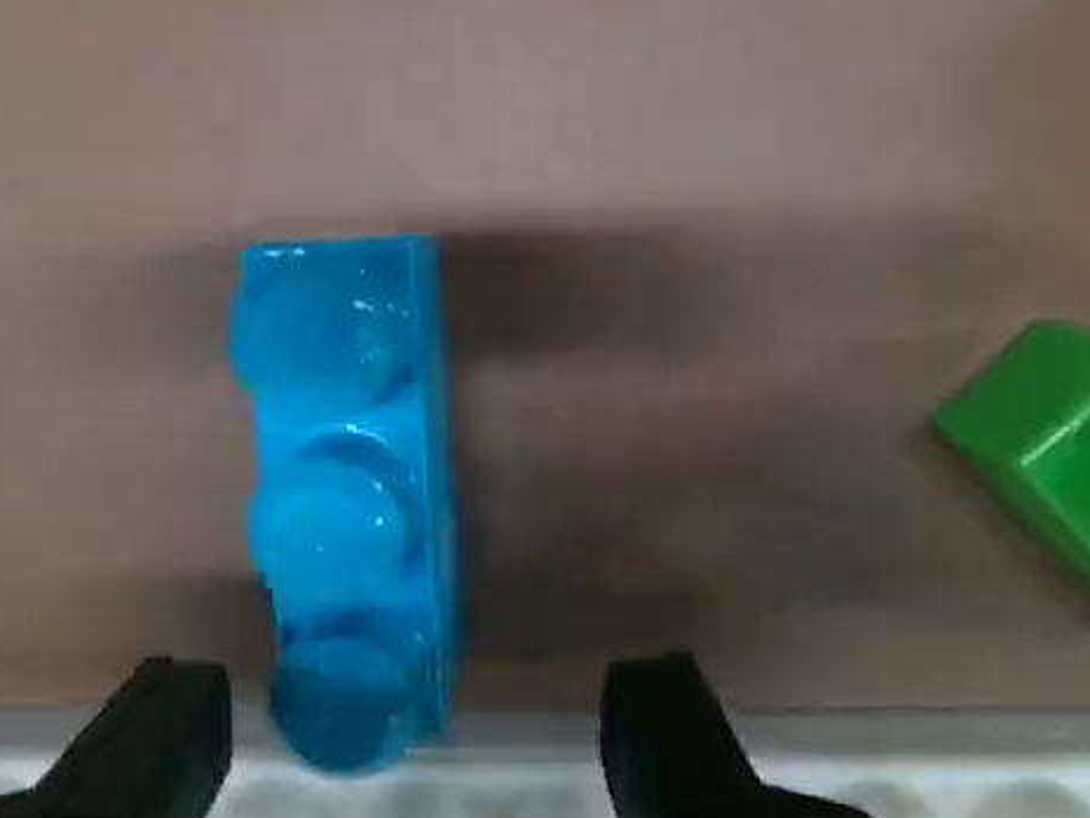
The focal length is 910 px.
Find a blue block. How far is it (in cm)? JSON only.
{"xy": [336, 341], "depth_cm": 13.9}
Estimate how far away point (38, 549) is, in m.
0.210
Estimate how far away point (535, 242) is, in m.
0.190
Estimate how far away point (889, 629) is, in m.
0.201
